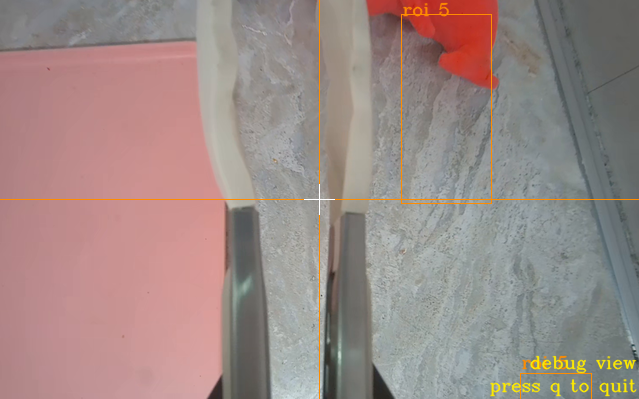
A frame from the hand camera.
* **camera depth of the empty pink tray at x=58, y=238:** 25.0 centimetres
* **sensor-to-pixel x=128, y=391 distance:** 23.7 centimetres
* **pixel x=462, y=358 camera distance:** 25.7 centimetres
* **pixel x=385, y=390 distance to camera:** 7.0 centimetres
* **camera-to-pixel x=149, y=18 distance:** 28.8 centimetres
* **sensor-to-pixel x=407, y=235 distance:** 26.9 centimetres
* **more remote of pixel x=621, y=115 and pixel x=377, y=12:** pixel x=621, y=115
